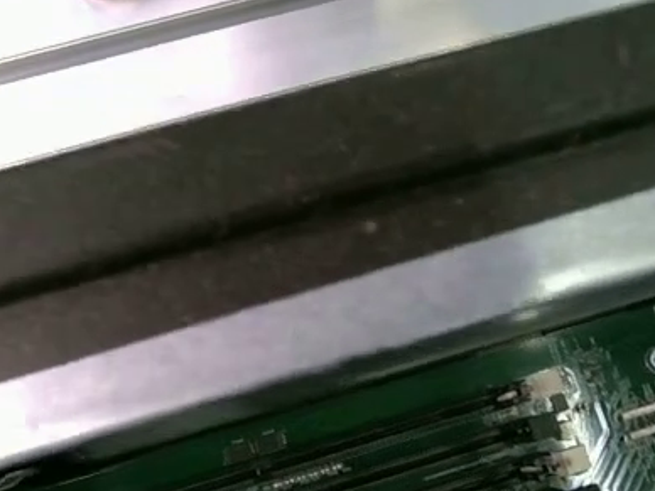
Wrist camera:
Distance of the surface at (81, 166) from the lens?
about 1.7 inches

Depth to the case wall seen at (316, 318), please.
about 1.7 inches

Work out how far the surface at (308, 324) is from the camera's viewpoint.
about 1.7 inches

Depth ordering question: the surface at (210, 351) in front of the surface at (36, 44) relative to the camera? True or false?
true

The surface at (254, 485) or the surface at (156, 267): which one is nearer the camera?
the surface at (156, 267)

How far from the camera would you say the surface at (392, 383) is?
about 7.3 inches

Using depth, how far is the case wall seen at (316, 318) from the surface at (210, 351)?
about 0.3 inches

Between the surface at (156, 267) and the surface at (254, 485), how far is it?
about 5.8 inches

